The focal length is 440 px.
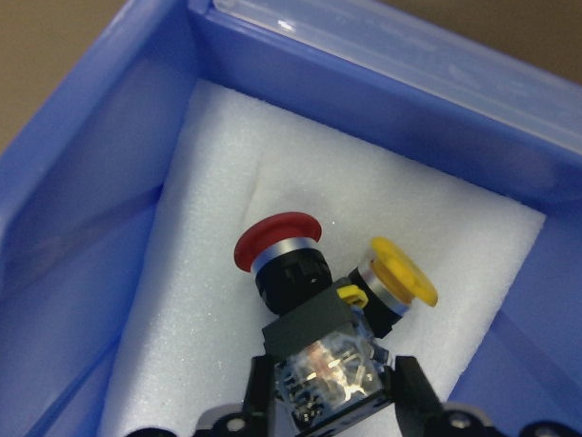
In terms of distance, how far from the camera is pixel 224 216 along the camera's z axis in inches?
8.14

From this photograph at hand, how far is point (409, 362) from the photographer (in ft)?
0.45

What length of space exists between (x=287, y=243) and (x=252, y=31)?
0.07m

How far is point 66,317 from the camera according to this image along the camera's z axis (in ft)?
0.50

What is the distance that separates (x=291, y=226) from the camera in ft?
0.55

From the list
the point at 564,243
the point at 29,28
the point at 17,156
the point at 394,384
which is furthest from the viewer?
the point at 29,28

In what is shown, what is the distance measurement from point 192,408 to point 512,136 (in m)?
0.20

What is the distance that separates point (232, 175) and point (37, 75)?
0.372 feet

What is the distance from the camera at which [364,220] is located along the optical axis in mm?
207

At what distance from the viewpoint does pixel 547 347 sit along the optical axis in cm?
17.7

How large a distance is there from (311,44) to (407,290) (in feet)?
0.34

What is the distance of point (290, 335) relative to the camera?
0.480 ft

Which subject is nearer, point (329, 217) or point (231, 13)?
point (231, 13)

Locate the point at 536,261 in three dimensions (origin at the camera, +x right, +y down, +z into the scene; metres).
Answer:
(0.113, 0.020, 0.201)

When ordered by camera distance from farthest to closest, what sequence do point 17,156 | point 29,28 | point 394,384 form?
1. point 29,28
2. point 394,384
3. point 17,156

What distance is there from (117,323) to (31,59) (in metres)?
0.14

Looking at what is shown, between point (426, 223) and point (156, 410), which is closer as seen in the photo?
point (426, 223)

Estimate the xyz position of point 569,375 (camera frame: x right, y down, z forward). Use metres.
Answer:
(0.103, 0.059, 0.161)

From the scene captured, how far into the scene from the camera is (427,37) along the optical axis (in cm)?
16.8

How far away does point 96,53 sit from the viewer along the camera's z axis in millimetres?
126

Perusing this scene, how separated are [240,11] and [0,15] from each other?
0.461 feet

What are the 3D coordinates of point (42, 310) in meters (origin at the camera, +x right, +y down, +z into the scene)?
(-0.074, 0.028, 0.132)

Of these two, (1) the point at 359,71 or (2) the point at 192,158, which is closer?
(1) the point at 359,71
